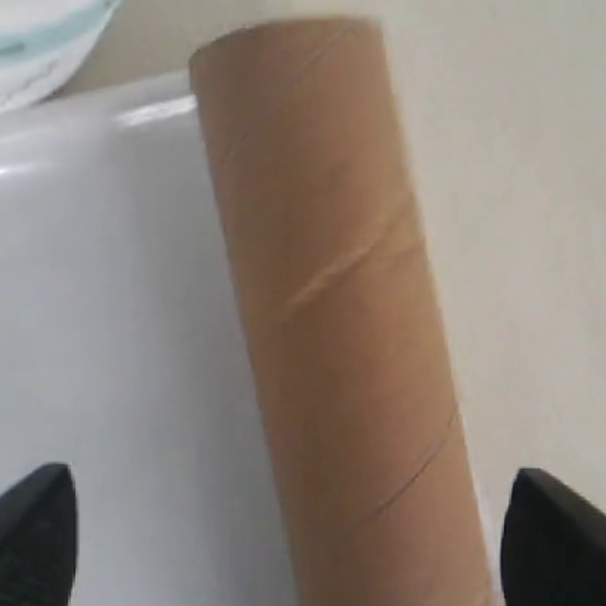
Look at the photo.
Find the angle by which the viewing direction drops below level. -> 64°
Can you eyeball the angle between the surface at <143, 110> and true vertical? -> 68°
